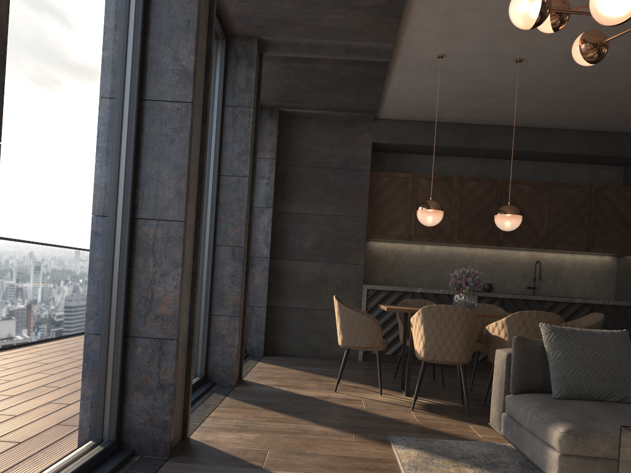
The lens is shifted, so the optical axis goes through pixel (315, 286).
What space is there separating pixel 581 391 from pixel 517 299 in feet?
12.8

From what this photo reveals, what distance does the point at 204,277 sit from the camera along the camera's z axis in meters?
4.56

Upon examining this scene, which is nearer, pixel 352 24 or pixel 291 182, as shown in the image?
pixel 352 24

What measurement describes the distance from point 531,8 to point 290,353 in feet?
16.6

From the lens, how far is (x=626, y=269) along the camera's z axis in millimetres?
7015

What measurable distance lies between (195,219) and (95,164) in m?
0.78

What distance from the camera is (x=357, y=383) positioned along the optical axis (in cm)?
521

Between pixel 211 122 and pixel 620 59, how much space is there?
3580 millimetres

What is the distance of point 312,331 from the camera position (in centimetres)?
689

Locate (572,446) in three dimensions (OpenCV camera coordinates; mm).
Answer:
(1191, 745, 2525)

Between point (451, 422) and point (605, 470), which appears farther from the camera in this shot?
point (451, 422)

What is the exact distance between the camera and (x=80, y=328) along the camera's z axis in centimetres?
233

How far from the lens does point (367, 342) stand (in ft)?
15.3

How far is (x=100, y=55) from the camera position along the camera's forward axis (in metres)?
2.35

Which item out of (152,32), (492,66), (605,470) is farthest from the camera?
(492,66)

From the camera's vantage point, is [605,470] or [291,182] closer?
[605,470]

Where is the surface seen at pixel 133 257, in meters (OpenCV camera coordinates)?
(-0.92, -0.15, 2.76)

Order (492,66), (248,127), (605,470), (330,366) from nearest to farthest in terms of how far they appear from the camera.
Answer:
(605,470) → (248,127) → (492,66) → (330,366)

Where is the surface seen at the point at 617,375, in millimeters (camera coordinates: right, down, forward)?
(1681, 495, 3027)

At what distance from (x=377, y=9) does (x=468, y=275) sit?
2.31 meters

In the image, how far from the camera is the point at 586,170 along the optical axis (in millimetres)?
7269

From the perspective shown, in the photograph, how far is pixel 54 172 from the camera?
203cm

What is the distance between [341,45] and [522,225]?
3546 millimetres
